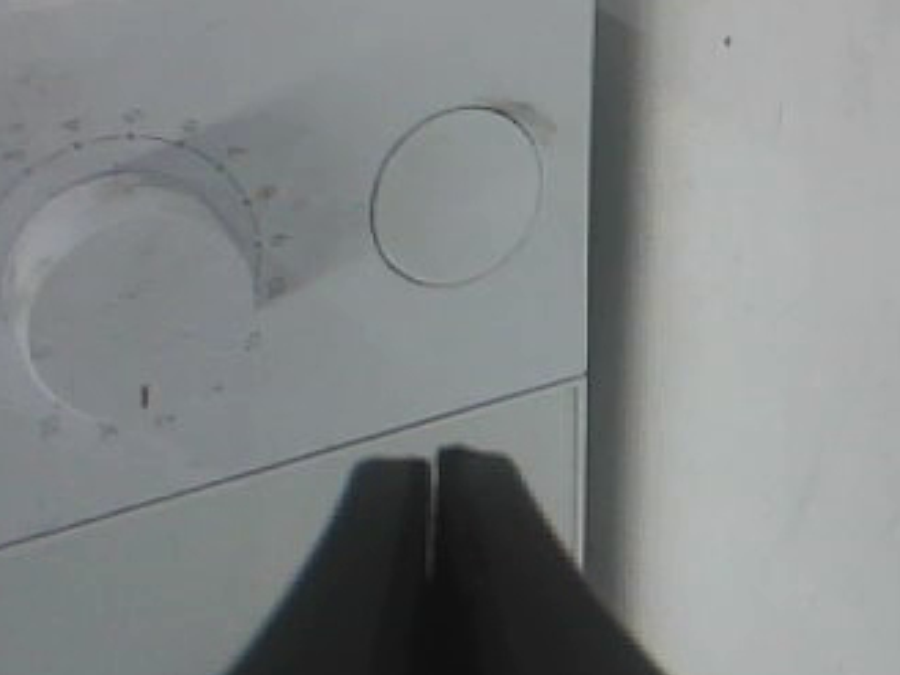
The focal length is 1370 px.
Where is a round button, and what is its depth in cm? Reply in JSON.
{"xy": [459, 187], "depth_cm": 25.0}
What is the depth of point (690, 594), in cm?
29.2
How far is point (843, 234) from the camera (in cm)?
22.7
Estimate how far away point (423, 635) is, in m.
0.095
